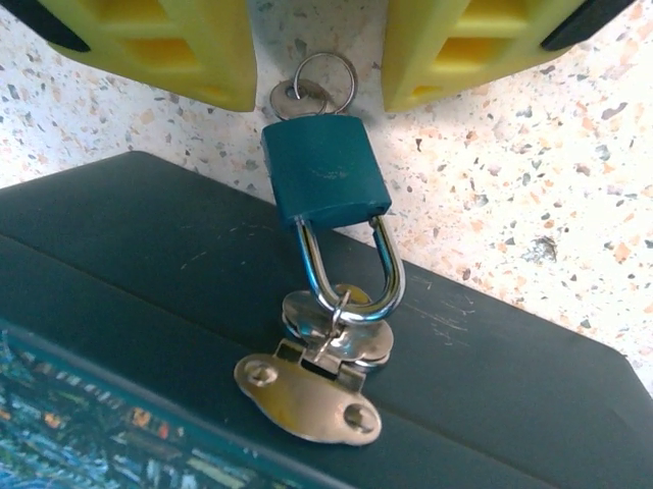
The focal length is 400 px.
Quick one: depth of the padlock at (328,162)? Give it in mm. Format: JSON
{"value_mm": 85}

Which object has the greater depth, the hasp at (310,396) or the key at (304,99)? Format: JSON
{"value": "key"}

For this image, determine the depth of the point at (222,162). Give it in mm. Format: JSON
{"value_mm": 118}

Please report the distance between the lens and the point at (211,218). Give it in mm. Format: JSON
{"value_mm": 100}

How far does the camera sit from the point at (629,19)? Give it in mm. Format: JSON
{"value_mm": 82}

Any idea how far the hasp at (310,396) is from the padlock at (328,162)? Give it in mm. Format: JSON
{"value_mm": 48}

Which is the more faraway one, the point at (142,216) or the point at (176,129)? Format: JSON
{"value": "point at (176,129)"}

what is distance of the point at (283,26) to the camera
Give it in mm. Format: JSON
{"value_mm": 99}

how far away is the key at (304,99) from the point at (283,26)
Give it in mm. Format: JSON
{"value_mm": 18}

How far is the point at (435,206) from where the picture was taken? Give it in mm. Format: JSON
{"value_mm": 107}

